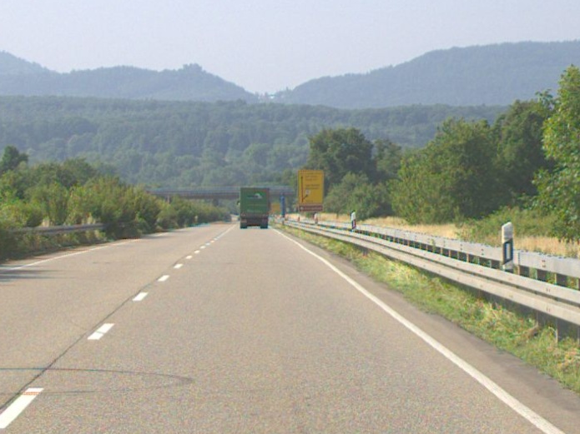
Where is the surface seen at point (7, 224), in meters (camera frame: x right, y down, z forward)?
(-7.51, 0.19, 75.92)

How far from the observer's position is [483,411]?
2054 centimetres

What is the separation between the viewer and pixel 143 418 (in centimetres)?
1974

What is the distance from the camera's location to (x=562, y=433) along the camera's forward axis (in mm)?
18602

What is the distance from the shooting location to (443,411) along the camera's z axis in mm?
20512

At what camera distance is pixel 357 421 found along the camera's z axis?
19.3 m

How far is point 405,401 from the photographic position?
21565mm

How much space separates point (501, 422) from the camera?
19.5 metres

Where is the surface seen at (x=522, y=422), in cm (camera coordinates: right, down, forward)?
(158, 140, 1950)

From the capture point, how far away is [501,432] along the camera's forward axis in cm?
1866

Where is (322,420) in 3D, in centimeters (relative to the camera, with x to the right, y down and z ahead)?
(23, 139, 1967)

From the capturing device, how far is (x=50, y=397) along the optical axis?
2161 cm
